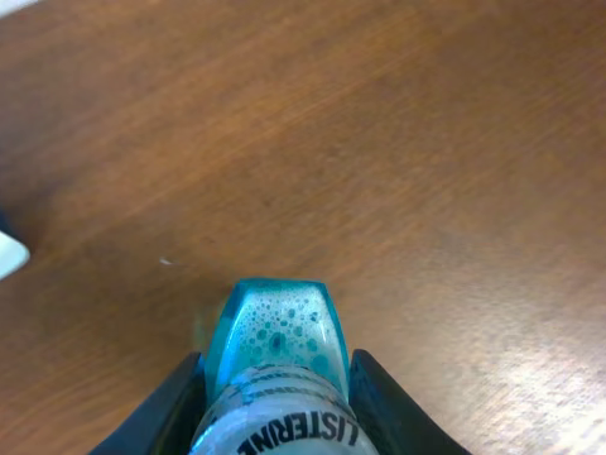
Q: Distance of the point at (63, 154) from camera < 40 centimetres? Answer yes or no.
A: yes
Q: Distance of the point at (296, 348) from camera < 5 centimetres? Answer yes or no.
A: no
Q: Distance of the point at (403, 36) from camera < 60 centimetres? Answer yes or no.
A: yes
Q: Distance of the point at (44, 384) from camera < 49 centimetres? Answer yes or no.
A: yes
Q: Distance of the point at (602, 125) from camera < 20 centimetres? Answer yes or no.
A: no
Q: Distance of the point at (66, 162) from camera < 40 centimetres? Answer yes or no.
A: yes
